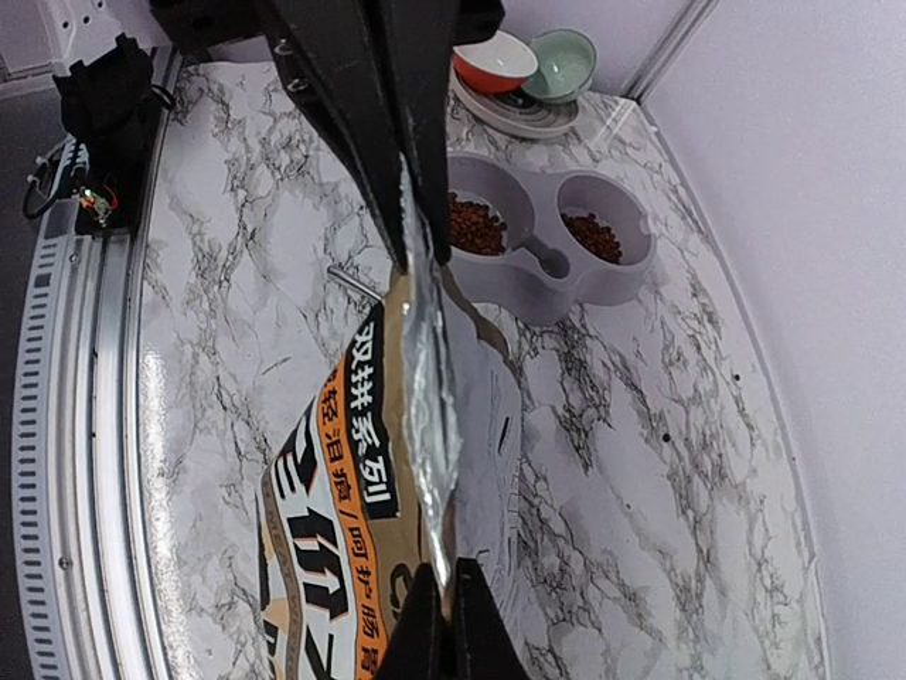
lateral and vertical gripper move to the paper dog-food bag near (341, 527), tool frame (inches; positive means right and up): [-1.2, -1.0]
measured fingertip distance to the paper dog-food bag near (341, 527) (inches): 2.2
